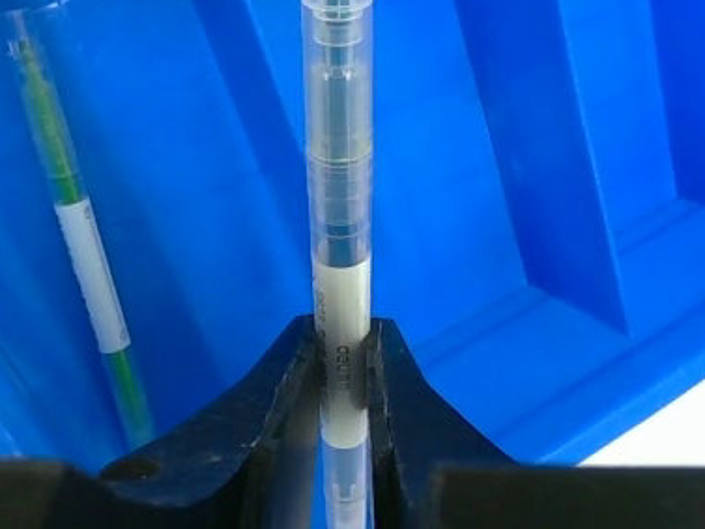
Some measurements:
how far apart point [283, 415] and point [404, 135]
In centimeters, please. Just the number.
17.2
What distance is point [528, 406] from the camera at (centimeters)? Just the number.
23.3
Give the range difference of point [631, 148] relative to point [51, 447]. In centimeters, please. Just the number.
13.6
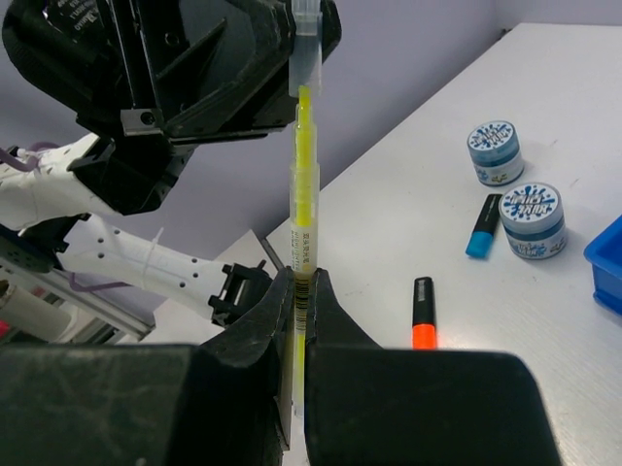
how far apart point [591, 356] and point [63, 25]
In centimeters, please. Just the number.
49.6
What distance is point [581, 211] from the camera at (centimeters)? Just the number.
46.5
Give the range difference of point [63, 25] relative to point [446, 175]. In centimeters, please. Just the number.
-41.1
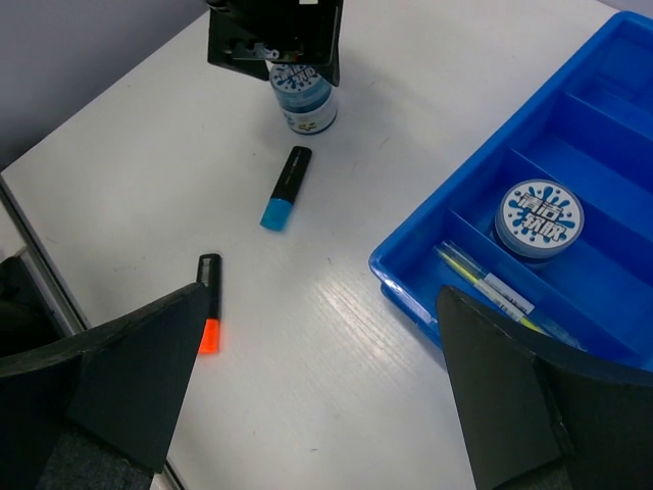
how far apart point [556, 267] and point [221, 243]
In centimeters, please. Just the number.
34.2
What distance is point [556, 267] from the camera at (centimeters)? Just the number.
37.1
